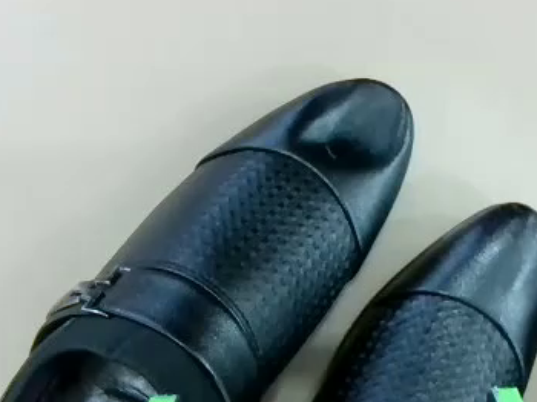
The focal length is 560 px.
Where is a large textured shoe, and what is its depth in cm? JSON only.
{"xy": [237, 266], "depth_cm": 19.6}
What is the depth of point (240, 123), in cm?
27.0
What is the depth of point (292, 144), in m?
0.230
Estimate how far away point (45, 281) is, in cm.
24.3
